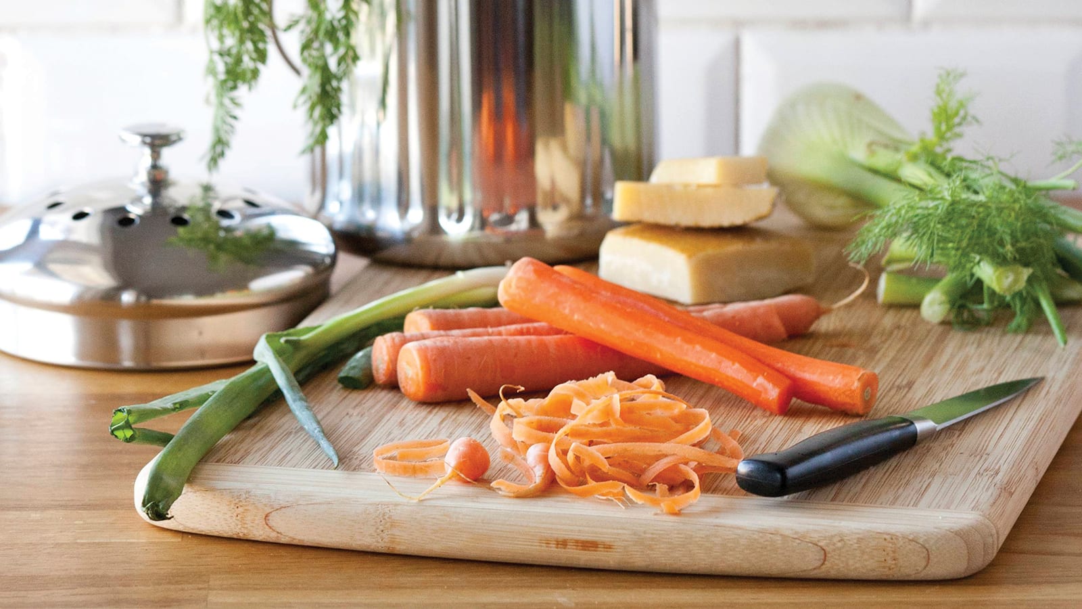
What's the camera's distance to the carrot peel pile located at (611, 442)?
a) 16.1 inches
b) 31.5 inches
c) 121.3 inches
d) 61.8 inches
b)
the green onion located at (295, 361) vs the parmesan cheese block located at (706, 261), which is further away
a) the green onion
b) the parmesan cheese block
b)
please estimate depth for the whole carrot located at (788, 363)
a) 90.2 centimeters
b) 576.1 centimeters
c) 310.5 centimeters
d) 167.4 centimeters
a)
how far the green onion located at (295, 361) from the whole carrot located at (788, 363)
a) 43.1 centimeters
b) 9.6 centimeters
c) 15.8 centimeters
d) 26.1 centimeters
d)
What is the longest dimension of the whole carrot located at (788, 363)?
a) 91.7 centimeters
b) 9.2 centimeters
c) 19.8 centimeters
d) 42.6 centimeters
c)
